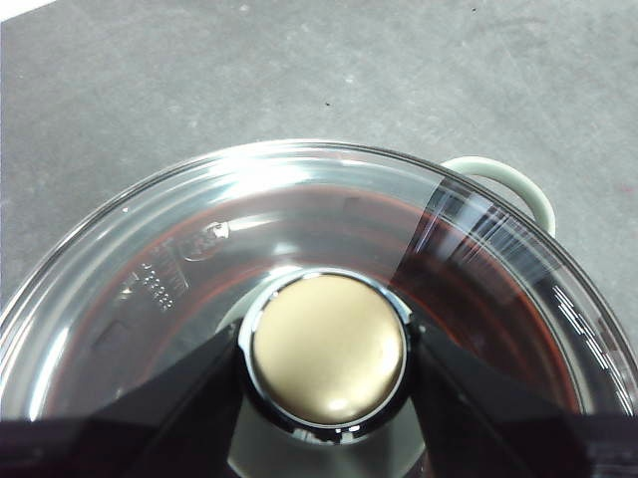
- Which is the more distant of pixel (35, 48) and pixel (453, 407)?
(a) pixel (453, 407)
(b) pixel (35, 48)
- (b)
- Judging from the image, how far is pixel (453, 407) from pixel (590, 50)?
(a) 132 mm
(b) 262 mm
(c) 67 mm
(d) 520 mm
- (d)
- distance pixel (218, 246) and pixel (175, 63)
(a) 532 mm
(b) 310 mm
- (b)
- Of pixel (237, 210) and pixel (175, 63), which is a longer way from the camera?
(a) pixel (175, 63)
(b) pixel (237, 210)
- (a)
- Pixel (590, 50) and pixel (218, 246): which one is nearer to the camera?
(a) pixel (218, 246)
(b) pixel (590, 50)
- (a)
- what is distance between pixel (237, 210) and pixel (35, 48)
(a) 693 mm
(b) 392 mm
- (b)
- Work out how far pixel (366, 416) is from the camera's viewpoint.
(a) 73 mm
(b) 151 mm
(c) 219 mm
(d) 105 mm
- (d)
